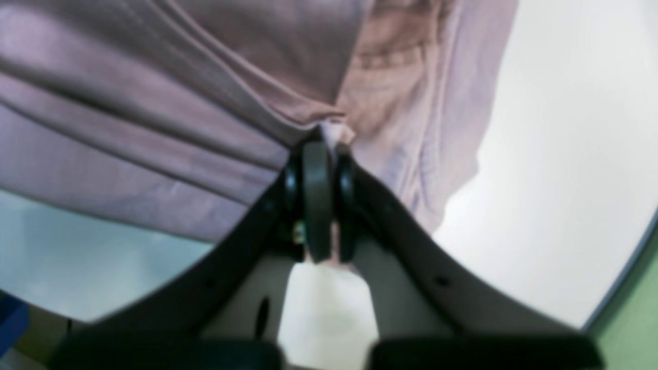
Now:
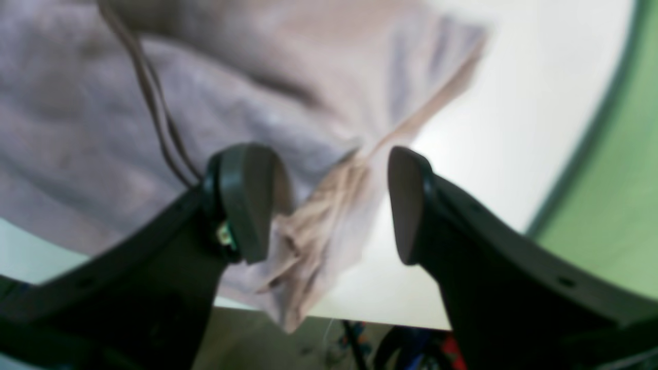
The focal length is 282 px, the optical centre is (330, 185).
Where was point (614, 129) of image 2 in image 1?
out of view
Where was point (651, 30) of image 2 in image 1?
out of view
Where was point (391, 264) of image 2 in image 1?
hidden
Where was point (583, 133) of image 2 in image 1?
out of view
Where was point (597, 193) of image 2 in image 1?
out of view
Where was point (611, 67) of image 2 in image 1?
out of view
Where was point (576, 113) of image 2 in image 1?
out of view
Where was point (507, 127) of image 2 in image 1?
out of view
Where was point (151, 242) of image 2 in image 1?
on the gripper
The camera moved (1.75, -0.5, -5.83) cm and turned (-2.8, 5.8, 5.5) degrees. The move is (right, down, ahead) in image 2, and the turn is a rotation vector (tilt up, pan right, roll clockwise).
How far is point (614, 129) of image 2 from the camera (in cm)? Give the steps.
In image 1: out of view, so can't triangulate
Estimated depth ≈ 20.6 cm
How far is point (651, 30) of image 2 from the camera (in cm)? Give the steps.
In image 1: out of view, so can't triangulate
Estimated depth ≈ 18.5 cm
